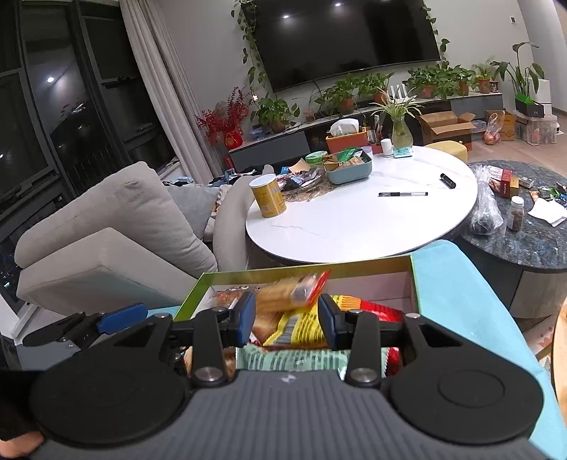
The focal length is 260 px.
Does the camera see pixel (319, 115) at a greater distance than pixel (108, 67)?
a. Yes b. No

a.

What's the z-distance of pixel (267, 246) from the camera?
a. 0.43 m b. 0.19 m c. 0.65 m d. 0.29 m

c.

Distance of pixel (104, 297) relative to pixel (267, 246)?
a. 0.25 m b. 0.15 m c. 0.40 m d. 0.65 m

c.

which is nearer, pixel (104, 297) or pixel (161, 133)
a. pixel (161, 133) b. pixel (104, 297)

b.

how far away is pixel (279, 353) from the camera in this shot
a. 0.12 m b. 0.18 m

b.

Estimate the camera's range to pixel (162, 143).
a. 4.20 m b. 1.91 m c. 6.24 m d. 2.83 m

b.

